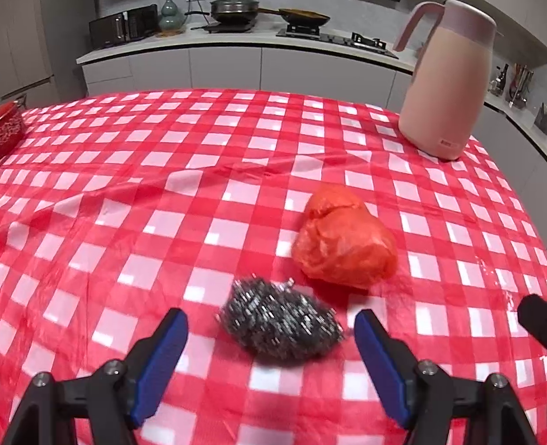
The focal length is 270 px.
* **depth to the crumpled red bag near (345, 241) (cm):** 18.1
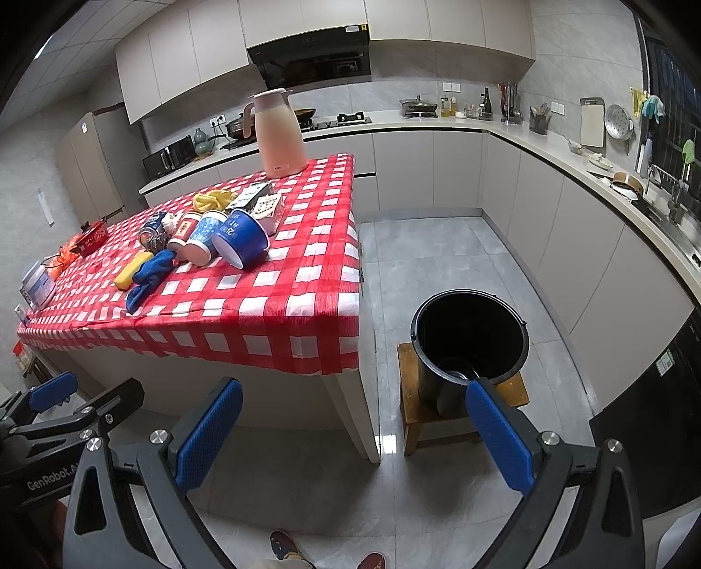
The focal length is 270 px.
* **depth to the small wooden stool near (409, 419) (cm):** 61.3
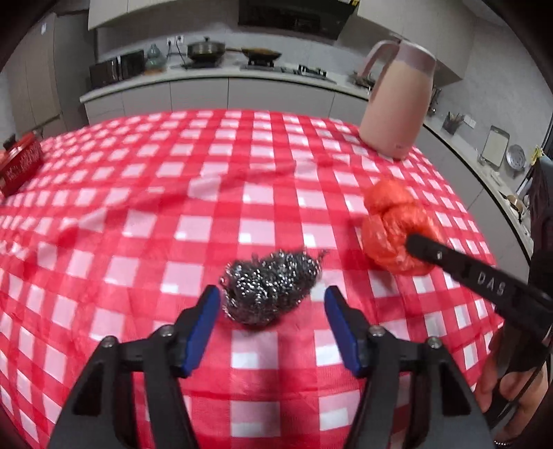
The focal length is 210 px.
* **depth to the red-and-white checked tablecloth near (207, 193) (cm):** 22.8
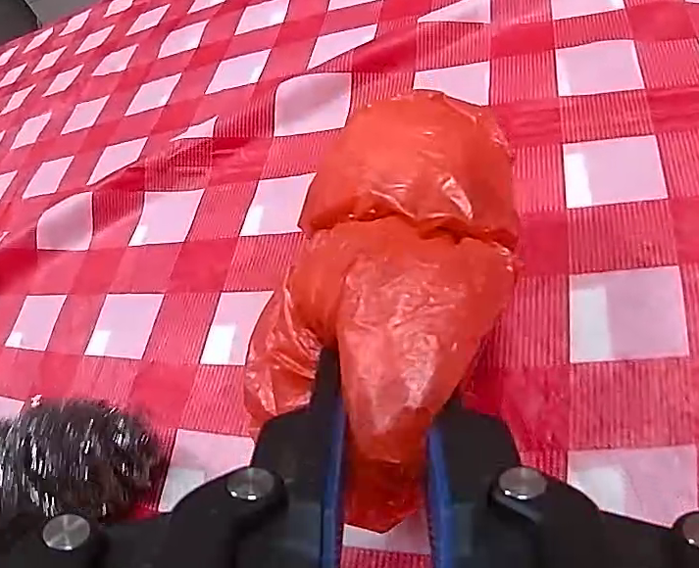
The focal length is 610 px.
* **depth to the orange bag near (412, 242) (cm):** 11.5
